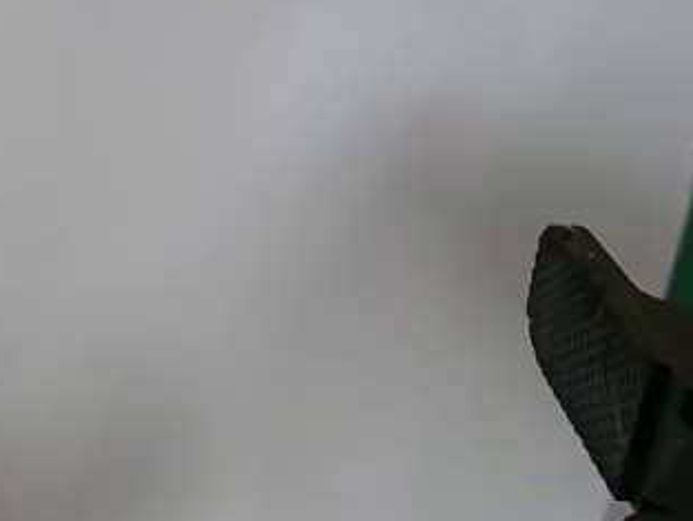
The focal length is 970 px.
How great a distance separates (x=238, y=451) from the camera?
0.47 metres

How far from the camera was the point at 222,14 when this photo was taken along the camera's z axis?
0.54 meters

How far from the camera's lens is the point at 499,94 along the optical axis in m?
0.57

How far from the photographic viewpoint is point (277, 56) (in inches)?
21.13

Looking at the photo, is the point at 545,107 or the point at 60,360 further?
the point at 545,107

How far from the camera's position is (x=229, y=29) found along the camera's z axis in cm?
53.2

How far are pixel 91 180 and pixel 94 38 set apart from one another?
3.34 inches

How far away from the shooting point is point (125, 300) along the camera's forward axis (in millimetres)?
468

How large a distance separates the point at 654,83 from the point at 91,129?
1.105 feet

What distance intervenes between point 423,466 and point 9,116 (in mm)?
275

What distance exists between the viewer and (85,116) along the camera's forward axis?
491mm

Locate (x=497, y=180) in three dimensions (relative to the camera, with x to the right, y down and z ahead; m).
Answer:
(0.079, -0.044, 0.554)

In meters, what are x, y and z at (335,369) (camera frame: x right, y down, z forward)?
(-0.008, 0.054, 0.497)

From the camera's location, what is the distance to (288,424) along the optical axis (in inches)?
18.93

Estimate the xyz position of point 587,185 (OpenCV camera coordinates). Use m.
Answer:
(0.130, -0.043, 0.573)

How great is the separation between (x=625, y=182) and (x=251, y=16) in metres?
0.23

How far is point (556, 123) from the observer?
579 mm

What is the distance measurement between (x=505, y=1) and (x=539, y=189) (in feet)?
0.40

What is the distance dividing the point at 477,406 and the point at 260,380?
4.54 inches
